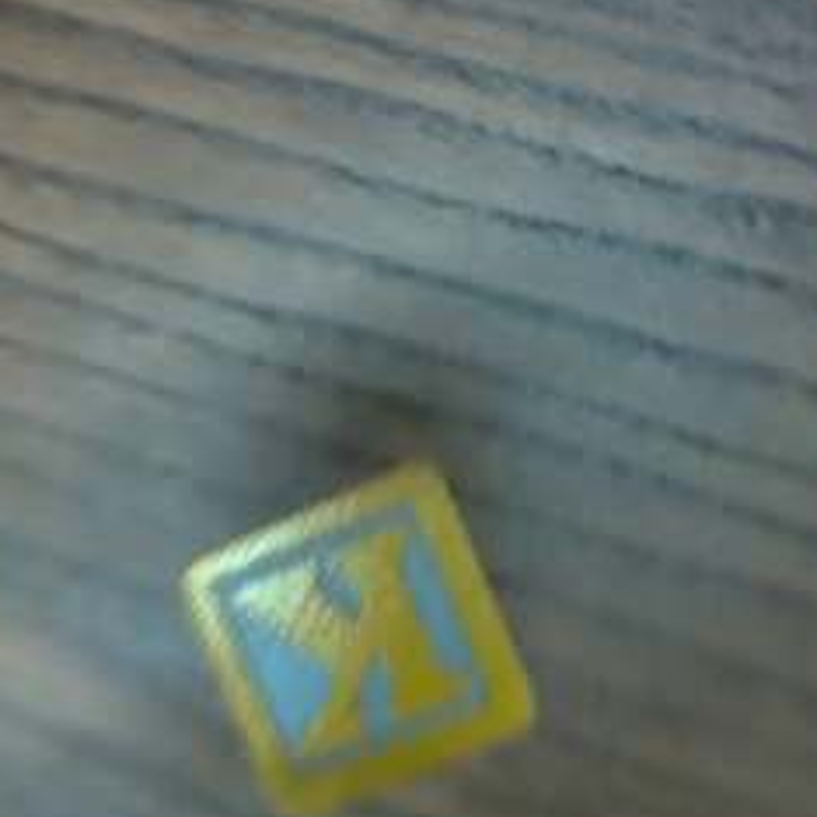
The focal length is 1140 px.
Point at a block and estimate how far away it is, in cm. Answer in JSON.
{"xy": [340, 602], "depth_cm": 14.4}
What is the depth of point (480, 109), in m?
0.14
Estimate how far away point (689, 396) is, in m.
0.14
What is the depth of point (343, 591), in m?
0.14
